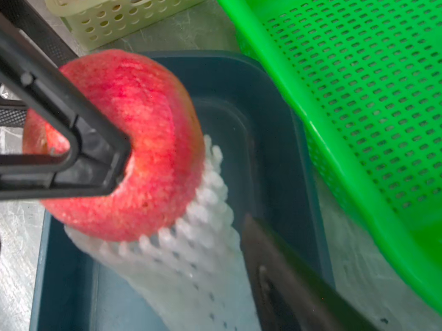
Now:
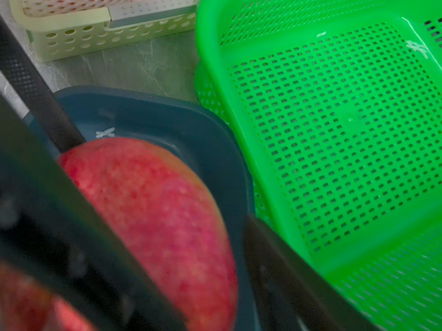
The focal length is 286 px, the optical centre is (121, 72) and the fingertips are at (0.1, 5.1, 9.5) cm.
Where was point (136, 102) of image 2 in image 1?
[167, 62]
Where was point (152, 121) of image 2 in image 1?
[192, 81]
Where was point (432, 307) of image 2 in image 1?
out of view
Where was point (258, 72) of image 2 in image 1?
[312, 14]
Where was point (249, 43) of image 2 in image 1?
out of view
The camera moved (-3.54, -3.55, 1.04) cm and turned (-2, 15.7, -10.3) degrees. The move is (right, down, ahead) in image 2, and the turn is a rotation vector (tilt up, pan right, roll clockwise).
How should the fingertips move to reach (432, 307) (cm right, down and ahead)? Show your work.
In image 1: out of view, so can't triangulate
Depth by eye ~ 20.1 cm
Right of the camera ~ 21.9 cm
Down from the camera ~ 15.5 cm
Offset = (right, down, depth) - fingertips = (21.9, 15.5, 20.1) - (0.1, 5.1, 9.5) = (21.8, 10.4, 10.6) cm
Is that point where the fingertips would close? no
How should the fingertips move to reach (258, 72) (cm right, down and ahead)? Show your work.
In image 1: (312, 14)
Lens distortion: small
Corrected for the turn = (312, 14) rotated by (2, -15.7, 10.3) degrees = (222, 36)
Shift in x = 222 - 258 = -36 px
Pixels from centre = 222 - 121 = 101 px
Depth = (focal length * move right - pixels from centre * move ahead) / shift = (286 * (-3.54) - 101 * 1.04) / (-36) = (-1012.44 - 105.04) / (-36) = -1117.48 / (-36) = 31.0 cm
Right of the camera = (x - centre x) * depth / focal length = (258 - 121) * 31.0 / 286 = 14.8 cm
Down from the camera = (y - centre y) * depth / focal length = (72 - 72) * 31.0 / 286 = 0.0 cm
Offset = (right, down, depth) - fingertips = (14.8, 0.0, 31.0) - (0.1, 5.1, 9.5) = (14.7, -5.1, 21.5) cm
Is that point where the fingertips would close? no
